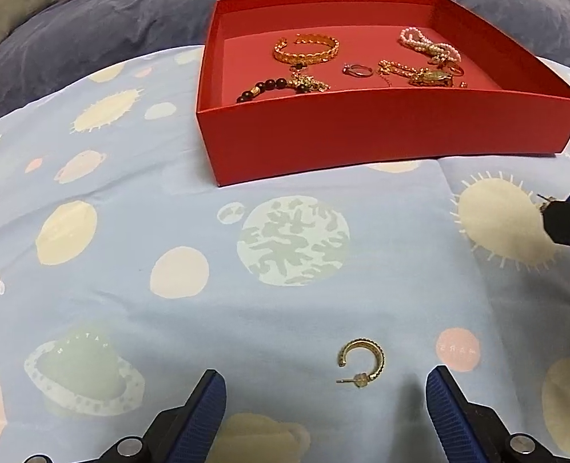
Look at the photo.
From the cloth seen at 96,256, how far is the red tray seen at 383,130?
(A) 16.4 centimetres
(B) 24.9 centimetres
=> (A)
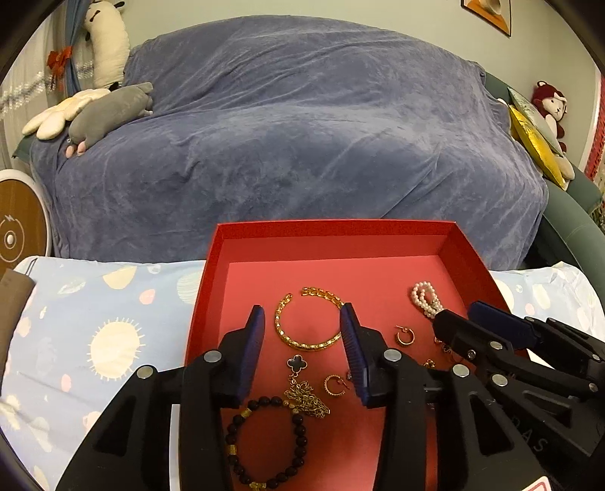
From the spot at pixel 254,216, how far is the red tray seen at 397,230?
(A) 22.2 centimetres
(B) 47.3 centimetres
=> (B)
